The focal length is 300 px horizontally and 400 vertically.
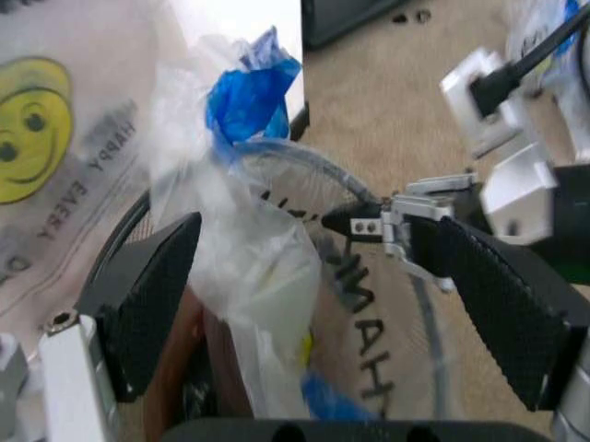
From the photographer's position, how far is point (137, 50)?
0.361 meters

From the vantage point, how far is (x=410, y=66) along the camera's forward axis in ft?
3.013

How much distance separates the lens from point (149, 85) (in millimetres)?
394

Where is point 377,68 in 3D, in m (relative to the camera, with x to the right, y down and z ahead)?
(0.262, -0.367, 0.928)

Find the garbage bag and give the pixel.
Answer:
(248, 249)

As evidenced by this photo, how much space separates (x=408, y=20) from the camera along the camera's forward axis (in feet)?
3.443

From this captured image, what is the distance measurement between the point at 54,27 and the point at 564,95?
1.041m

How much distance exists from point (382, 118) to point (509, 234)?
70.1 cm

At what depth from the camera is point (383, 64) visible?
935 mm

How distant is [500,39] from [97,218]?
115.5cm

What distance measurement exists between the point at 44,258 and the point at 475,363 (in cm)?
60.6

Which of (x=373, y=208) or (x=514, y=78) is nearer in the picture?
(x=514, y=78)

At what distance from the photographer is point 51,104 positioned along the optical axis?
30.1 cm

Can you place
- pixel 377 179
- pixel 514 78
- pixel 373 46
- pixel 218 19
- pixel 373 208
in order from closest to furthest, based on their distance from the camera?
pixel 514 78 → pixel 373 208 → pixel 218 19 → pixel 377 179 → pixel 373 46

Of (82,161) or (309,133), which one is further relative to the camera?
(309,133)

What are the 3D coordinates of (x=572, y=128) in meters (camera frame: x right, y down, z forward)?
(0.678, -0.178, 0.722)

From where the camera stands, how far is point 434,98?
83.3 cm

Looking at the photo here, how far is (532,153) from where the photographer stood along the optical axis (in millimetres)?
155
